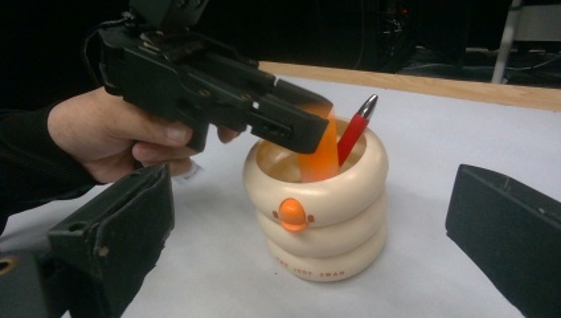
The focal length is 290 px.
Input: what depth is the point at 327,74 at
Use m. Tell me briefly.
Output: Looks like 0.587 meters.
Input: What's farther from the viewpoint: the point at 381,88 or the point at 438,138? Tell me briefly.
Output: The point at 381,88 is deeper.
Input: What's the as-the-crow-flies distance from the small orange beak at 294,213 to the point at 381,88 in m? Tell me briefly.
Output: Approximately 0.398 meters.
